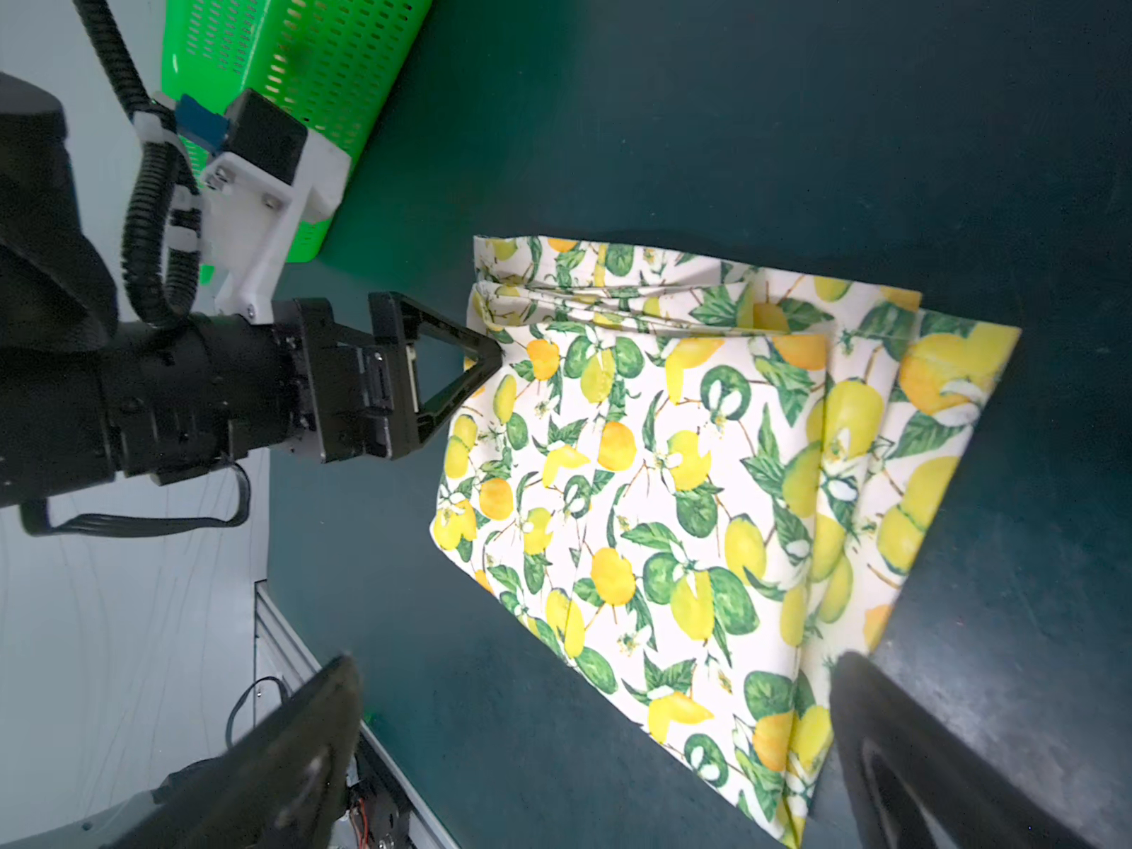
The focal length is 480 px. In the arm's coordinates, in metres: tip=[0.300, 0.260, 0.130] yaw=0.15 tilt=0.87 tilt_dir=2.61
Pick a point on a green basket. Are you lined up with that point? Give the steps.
Green basket: at (316, 54)
Where the gripper would land, going straight down: (767, 575)
Error right in the picture: about -0.274 m
Error up in the picture: about 0.282 m
Picture right, in the arm's axes = (cos(yaw), sin(yaw)) = (cos(0.15), sin(0.15)) = (0.989, 0.149)
Picture up, in the arm's axes = (-sin(yaw), cos(yaw)) = (-0.149, 0.989)
Move = error right * picture right + error up * picture up = -0.274 * (0.989, 0.149) + 0.282 * (-0.149, 0.989) = (-0.313, 0.238) m
Target = tip + move = (0.300, 0.260) + (-0.313, 0.238) = (-0.013, 0.498) m
Distance to move = sqrt((-0.313)^2 + 0.238^2) = 0.393 m
Lined up (within 0.02 m)? 0.393 >= 0.02, so no
